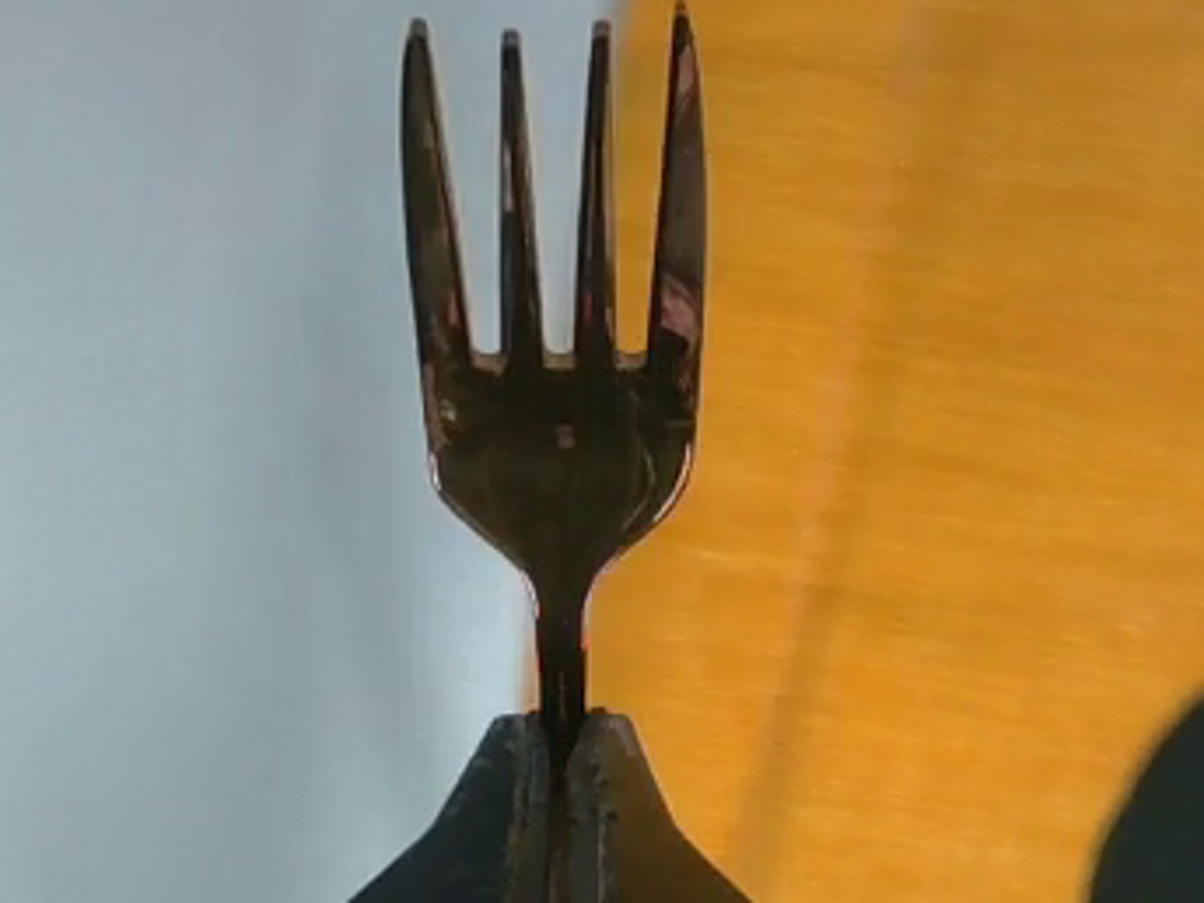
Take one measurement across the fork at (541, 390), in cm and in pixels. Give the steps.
Physical span ~ 2.7 cm
Edges: (425, 396), (698, 382)
Apparent span = sqrt((698 - 425)**2 + (396 - 382)**2) = 273 px
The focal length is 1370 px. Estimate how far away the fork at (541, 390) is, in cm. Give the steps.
Distance from the camera = focal length * physical span / apparent span = 1370 * 2.7 / 273 = 13.5 cm
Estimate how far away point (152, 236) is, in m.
0.24
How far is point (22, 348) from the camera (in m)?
0.25
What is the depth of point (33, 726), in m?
0.28
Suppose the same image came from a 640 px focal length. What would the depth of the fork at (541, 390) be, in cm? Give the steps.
Distance from the camera = focal length * physical span / apparent span = 640 * 2.7 / 273 = 6.3 cm
